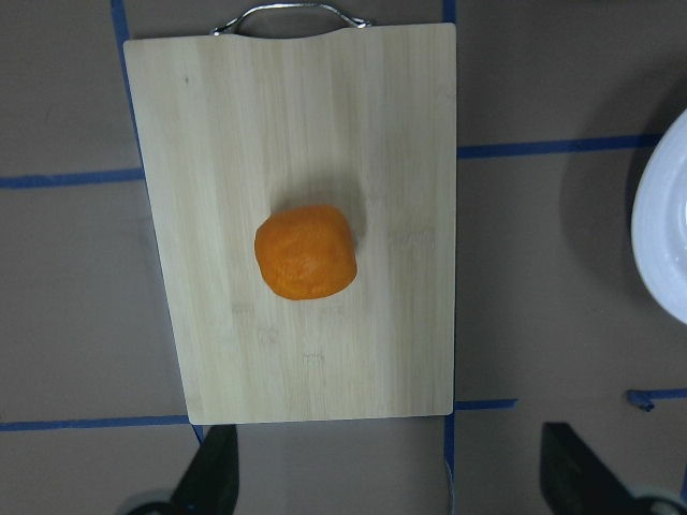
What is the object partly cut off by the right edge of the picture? It is a round white dish, such as a plate or bowl.
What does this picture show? A rounded orange lump sits on a light wooden cutting board, on a grey-brown surface marked with blue tape, with part of a white dish to the right and dark gripper fingers at the bottom.
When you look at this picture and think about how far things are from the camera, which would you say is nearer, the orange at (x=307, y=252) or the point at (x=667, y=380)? The orange at (x=307, y=252)
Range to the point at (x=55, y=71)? 0.374 m
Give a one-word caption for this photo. Board
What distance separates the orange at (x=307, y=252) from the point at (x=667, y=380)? 0.365 m
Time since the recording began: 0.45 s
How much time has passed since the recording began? 0.45 seconds have passed since the recording began.
